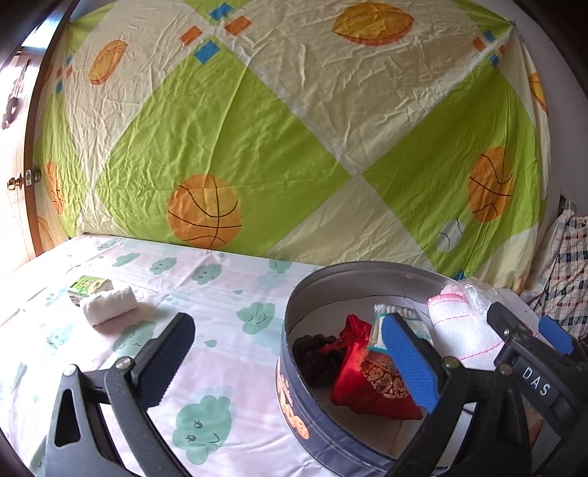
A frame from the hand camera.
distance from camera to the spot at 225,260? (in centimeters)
I'd say 39.5 centimeters.

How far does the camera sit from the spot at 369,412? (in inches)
I'd estimate 4.5 inches.

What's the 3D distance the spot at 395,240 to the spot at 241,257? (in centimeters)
~28.5 centimeters

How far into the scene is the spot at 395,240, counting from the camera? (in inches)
I'd estimate 14.8 inches.

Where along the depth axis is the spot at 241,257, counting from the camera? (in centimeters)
Somewhere near 40.6 centimeters.

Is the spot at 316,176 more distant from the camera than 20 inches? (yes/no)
No.

